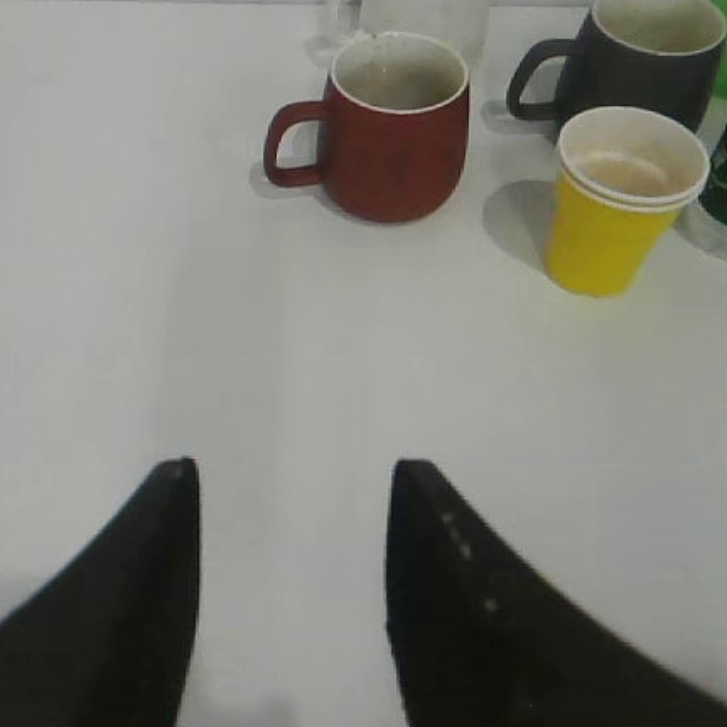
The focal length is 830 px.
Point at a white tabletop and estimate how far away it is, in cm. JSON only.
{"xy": [39, 262], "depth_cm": 47.7}
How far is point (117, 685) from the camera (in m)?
0.07
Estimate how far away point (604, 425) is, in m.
0.40
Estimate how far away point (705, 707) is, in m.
0.06
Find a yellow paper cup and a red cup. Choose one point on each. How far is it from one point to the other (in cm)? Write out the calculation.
Yellow paper cup: at (619, 203), depth ≈ 39.8 cm
Red cup: at (383, 127), depth ≈ 44.5 cm
Offset across the image ≈ 11.6 cm
Depth offset = 44.5 - 39.8 = 4.7 cm
Straight-line distance = sqrt(offset across the image^2 + depth offset^2) = sqrt(11.6^2 + 4.7^2) = 12.5 cm
